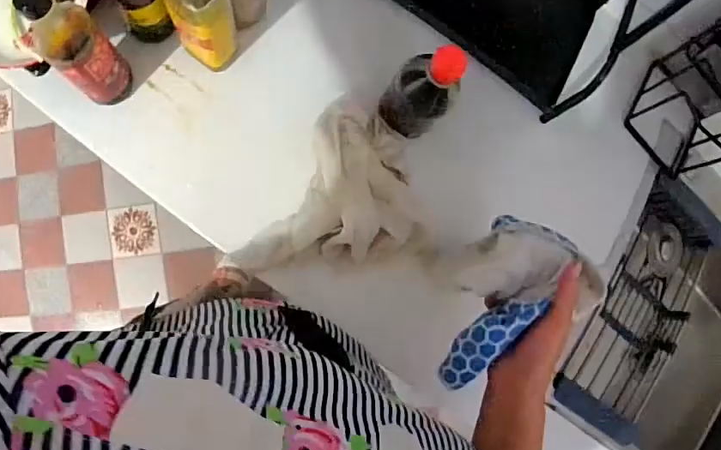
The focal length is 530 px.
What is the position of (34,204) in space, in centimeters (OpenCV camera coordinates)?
(-92.5, -3.8, 130.3)

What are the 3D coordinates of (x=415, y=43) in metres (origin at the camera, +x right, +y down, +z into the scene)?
(0.076, -0.222, 0.633)

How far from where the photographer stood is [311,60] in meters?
0.645

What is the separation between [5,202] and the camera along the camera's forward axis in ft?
4.248

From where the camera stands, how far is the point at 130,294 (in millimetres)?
1341

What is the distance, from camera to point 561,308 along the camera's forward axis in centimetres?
43.7

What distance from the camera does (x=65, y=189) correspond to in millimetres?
1338

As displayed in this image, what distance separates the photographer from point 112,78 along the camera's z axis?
0.515 metres

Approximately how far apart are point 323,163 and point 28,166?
3.902 ft

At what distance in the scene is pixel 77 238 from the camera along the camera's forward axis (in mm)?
1332

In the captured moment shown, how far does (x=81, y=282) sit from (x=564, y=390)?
1.261m

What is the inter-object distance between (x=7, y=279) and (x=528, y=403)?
144.6cm

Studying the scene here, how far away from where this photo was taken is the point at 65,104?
1.891ft

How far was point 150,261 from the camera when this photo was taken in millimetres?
1365

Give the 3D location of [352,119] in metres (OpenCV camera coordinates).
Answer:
(-0.008, -0.121, 0.608)

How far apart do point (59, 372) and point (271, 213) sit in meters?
0.517
